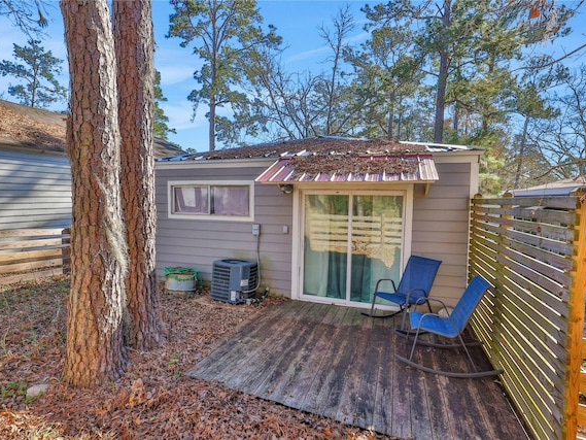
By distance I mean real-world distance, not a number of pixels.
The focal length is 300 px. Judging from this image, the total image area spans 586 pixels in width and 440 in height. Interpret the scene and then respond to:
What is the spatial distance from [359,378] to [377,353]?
0.61 meters

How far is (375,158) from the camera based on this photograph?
15.4 ft

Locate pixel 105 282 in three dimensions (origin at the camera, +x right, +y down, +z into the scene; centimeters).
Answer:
(-178, 60, 279)

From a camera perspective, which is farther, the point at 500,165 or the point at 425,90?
the point at 425,90

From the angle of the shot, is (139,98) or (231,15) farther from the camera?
(231,15)

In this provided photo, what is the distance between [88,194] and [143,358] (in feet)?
6.06

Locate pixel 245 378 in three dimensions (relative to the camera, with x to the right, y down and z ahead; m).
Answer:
(-0.49, 1.61, 3.02)

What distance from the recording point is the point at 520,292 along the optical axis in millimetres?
2692

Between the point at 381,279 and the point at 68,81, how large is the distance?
4.51 metres

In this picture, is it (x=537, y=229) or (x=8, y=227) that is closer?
(x=537, y=229)

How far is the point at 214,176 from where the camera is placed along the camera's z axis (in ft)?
18.8

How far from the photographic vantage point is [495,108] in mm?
9998

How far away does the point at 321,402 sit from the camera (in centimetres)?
270

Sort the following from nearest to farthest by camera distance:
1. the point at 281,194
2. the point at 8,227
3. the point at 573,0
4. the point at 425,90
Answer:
the point at 573,0, the point at 281,194, the point at 8,227, the point at 425,90

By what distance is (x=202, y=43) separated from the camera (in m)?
13.2

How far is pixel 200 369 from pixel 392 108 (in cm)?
1195

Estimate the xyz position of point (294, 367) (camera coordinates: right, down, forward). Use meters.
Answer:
(0.01, 1.61, 3.27)

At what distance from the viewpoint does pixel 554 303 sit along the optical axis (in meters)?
2.09

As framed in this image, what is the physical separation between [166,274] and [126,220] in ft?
9.44

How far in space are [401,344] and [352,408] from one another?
4.90 feet

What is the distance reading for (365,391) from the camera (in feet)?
9.48

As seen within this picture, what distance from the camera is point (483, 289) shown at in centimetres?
315

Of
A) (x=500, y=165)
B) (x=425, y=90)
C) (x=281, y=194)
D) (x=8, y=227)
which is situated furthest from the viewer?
(x=425, y=90)
